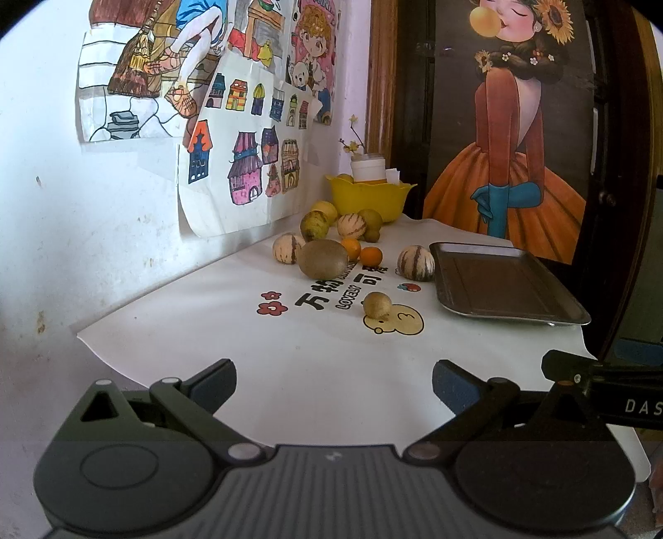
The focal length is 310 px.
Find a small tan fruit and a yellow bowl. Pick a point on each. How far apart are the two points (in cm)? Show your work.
Small tan fruit: pixel (376, 304), depth: about 29.5 cm
Yellow bowl: pixel (385, 199), depth: about 64.8 cm
Offset across the image: about 22.1 cm
Depth offset = 64.8 - 29.5 = 35.3 cm
Straight-line distance = sqrt(offset across the image^2 + depth offset^2) = sqrt(22.1^2 + 35.3^2) = 41.6 cm
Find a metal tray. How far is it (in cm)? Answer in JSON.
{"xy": [482, 281], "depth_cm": 41.5}
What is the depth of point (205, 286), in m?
0.336
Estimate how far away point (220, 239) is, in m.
0.417
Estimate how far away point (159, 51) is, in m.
0.213
